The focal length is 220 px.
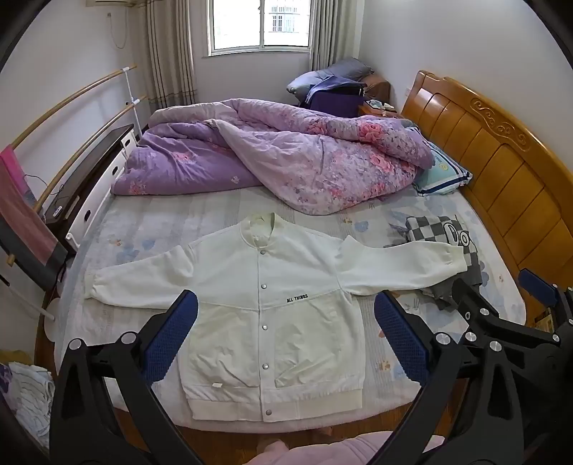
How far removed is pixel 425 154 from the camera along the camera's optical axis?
2.711ft

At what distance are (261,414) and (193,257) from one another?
0.527 metres

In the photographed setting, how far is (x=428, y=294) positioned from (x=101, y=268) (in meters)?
1.200

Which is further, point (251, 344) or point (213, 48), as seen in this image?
point (213, 48)

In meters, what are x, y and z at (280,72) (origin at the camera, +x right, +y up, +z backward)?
(-0.089, 2.154, -2.424)

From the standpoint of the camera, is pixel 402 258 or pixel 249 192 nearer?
pixel 402 258

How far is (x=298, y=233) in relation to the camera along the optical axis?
790 millimetres

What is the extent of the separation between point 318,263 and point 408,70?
2.029 metres

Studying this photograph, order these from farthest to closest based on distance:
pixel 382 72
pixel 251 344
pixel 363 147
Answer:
1. pixel 382 72
2. pixel 363 147
3. pixel 251 344

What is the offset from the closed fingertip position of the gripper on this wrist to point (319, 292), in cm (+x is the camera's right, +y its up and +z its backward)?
(9.6, -14.5, -50.4)

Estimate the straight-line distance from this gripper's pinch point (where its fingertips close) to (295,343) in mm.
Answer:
485

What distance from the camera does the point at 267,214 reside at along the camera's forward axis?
2.766 ft

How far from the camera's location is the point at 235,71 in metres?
2.321

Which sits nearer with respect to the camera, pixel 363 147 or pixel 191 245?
pixel 191 245

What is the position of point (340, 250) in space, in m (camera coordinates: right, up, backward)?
(0.181, -0.065, -0.742)

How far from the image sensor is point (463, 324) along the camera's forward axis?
1.803 feet

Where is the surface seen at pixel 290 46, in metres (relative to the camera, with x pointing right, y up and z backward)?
(0.052, 2.497, -2.204)

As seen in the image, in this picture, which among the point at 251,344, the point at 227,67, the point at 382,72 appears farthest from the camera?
the point at 227,67

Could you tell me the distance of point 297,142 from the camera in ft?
3.042

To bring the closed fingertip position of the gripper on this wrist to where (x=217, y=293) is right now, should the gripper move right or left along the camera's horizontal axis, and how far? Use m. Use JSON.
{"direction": "left", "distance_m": 0.206}

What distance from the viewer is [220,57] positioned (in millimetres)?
2138

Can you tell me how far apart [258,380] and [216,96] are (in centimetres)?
319.3

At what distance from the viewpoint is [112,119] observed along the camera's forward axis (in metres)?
1.498

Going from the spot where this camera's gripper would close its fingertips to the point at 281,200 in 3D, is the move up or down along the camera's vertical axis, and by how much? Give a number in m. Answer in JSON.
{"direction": "up", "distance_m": 0.162}

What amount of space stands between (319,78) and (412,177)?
1.858 meters

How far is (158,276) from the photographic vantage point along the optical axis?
0.644 meters

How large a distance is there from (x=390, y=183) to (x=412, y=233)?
0.875ft
